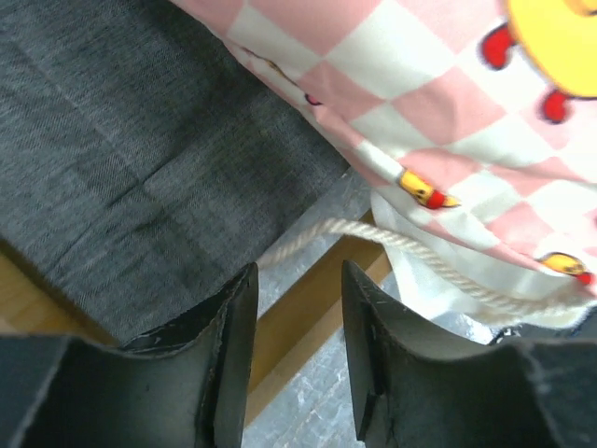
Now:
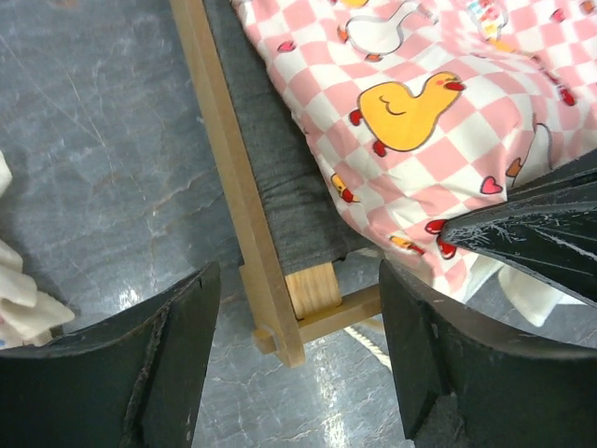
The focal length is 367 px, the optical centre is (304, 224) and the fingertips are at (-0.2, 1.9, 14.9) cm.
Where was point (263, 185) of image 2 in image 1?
[41, 262]
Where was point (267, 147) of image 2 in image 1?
[17, 189]
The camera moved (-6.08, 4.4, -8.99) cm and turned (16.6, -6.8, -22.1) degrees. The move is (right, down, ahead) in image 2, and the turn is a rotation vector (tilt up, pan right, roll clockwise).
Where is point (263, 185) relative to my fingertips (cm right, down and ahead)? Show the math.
Match in image 1: (41, 262)
Lens distortion: small
Corrected for the turn = (41, 262) rotated by (-16.6, 6.8, 22.1) degrees = (79, 273)
Disparity in x = 79 - 263 = -184 px
Pixels from centre = 79 - 304 = -225 px
Depth = (focal length * move right - pixels from centre * move ahead) / disparity = (367 * (-6.08) - (-225) * (-8.99)) / (-184) = (-2231.36 - 2022.75) / (-184) = -4254.11 / (-184) = 23.1 cm
Right of the camera = (x - centre x) * depth / focal length = (263 - 304) * 23.1 / 367 = -2.6 cm
Down from the camera = (y - centre y) * depth / focal length = (185 - 224) * 23.1 / 367 = -2.5 cm
Offset = (right, down, depth) - fingertips = (-2.6, -2.5, 23.1) - (-0.2, 1.9, 14.9) = (-2.4, -4.4, 8.2) cm
Between the fingers? no
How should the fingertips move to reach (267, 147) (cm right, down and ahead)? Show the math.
Match in image 1: (17, 189)
Lens distortion: small
Corrected for the turn = (17, 189) rotated by (-16.6, 6.8, 22.1) degrees = (97, 204)
Disparity in x = 97 - 267 = -170 px
Pixels from centre = 97 - 304 = -207 px
Depth = (focal length * move right - pixels from centre * move ahead) / disparity = (367 * (-6.08) - (-207) * (-8.99)) / (-170) = (-2231.36 - 1860.93) / (-170) = -4092.29 / (-170) = 24.1 cm
Right of the camera = (x - centre x) * depth / focal length = (267 - 304) * 24.1 / 367 = -2.4 cm
Down from the camera = (y - centre y) * depth / focal length = (147 - 224) * 24.1 / 367 = -5.1 cm
Offset = (right, down, depth) - fingertips = (-2.4, -5.1, 24.1) - (-0.2, 1.9, 14.9) = (-2.2, -7.0, 9.2) cm
Between the fingers? no
